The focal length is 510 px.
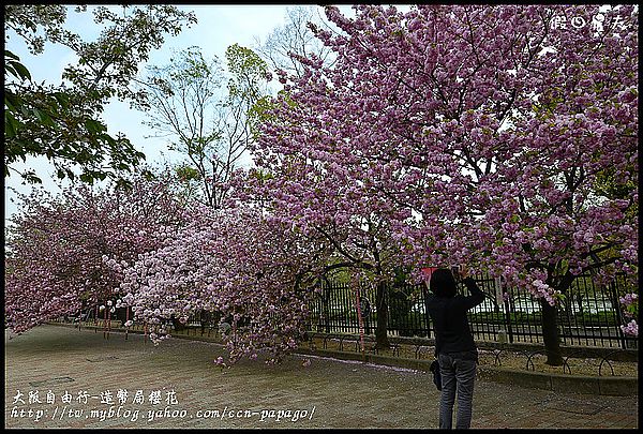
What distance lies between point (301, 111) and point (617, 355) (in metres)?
6.92

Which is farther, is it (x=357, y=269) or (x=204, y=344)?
(x=204, y=344)

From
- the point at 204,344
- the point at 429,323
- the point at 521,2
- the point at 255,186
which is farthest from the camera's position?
the point at 204,344

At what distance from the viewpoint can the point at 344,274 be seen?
14234 mm

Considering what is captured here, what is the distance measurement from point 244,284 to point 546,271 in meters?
5.51

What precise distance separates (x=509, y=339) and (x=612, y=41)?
19.0 feet

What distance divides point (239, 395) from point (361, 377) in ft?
7.32

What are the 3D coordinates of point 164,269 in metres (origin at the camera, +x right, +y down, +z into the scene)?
(-3.84, 1.28, 12.52)

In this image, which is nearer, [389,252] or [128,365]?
[389,252]

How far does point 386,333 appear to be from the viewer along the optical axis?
37.2ft

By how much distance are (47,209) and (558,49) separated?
17447mm

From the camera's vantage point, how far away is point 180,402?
25.1 ft

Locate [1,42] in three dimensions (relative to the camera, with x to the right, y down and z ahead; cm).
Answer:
(-187, -102, 299)

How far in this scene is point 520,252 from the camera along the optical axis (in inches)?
247

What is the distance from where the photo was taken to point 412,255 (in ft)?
24.2

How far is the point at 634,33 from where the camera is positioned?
697cm

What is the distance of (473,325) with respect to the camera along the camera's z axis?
36.4ft

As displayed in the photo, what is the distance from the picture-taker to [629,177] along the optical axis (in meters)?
6.30

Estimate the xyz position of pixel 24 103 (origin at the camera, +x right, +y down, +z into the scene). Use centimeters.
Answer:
(-242, -92, 416)

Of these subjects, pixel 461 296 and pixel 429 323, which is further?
pixel 429 323

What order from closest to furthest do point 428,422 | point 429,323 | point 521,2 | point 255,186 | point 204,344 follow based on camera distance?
point 428,422
point 521,2
point 255,186
point 429,323
point 204,344

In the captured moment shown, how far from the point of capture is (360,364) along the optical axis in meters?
10.3

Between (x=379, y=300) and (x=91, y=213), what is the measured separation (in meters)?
11.5
